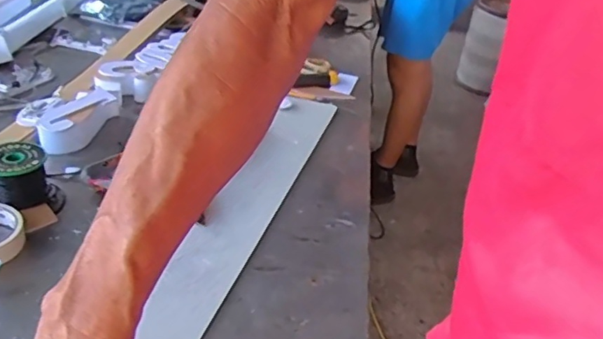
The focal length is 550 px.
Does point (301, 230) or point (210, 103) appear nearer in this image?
point (210, 103)

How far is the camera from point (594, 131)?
0.193m

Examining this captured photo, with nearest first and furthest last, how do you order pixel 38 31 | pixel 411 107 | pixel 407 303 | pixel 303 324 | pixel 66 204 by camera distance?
pixel 303 324, pixel 66 204, pixel 38 31, pixel 407 303, pixel 411 107

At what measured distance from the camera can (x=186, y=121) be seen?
32.1cm

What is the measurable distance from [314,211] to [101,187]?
10.55 inches

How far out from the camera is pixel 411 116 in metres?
2.015

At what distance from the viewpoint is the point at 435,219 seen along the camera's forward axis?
203.9cm

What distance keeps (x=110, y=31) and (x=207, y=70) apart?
0.969 metres

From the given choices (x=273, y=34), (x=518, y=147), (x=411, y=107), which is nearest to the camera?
(x=518, y=147)

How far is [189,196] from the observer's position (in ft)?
1.076

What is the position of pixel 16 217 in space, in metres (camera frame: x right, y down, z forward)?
(-0.308, 0.052, 0.577)

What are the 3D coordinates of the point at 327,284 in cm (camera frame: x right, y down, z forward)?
(2.7, 12.4, 58.9)

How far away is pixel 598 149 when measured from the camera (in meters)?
0.193

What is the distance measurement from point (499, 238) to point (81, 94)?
73.1 cm

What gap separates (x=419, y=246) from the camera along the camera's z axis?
6.314ft

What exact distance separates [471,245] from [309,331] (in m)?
0.308

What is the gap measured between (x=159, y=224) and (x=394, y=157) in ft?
5.762

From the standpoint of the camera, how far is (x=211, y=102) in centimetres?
32.4

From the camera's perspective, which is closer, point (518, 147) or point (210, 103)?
point (518, 147)

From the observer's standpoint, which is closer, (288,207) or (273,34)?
(273,34)

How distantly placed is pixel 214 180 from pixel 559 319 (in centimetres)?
20.8

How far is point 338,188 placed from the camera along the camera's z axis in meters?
0.756

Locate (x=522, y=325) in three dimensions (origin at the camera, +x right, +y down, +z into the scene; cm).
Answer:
(9.0, 6.4, 22.8)
